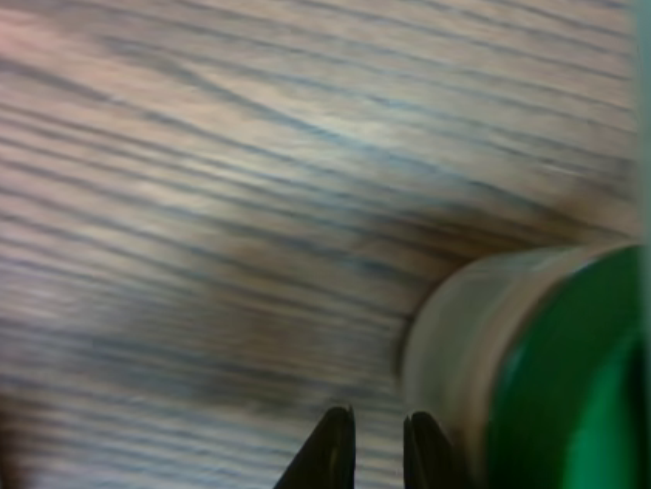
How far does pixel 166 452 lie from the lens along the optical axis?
13.1cm

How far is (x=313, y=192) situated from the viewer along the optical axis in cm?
13.7

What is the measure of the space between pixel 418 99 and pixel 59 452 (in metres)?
0.130

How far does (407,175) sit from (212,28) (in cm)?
6.5

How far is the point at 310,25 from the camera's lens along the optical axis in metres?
0.139

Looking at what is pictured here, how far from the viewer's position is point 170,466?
13.1 cm

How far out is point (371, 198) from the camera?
138 mm

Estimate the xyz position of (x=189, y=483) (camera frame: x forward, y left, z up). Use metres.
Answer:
(0.131, 0.034, -0.061)

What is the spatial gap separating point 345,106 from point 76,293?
8.4 centimetres

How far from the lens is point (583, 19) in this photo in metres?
0.146

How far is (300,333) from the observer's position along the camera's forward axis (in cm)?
13.5

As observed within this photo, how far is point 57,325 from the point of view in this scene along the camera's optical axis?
5.15 inches

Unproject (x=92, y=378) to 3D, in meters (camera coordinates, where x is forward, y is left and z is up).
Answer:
(0.131, 0.057, -0.033)

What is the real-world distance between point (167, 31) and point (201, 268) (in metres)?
0.062

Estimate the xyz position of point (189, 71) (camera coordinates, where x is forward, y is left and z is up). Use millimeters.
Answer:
(136, 35, 45)

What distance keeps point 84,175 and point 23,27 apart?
0.039 metres

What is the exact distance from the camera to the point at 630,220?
5.64 inches
